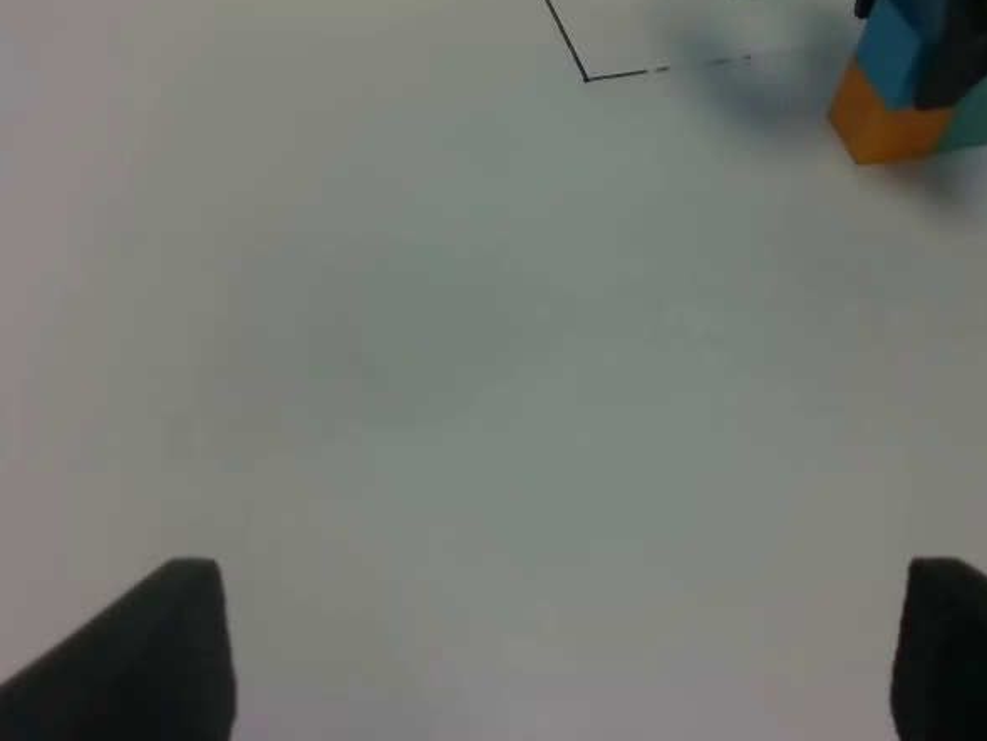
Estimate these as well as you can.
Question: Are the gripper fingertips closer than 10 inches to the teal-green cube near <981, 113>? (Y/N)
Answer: N

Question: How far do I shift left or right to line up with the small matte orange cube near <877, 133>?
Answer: 15.6 centimetres right

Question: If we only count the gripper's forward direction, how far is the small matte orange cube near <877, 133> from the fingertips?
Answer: roughly 38.3 centimetres

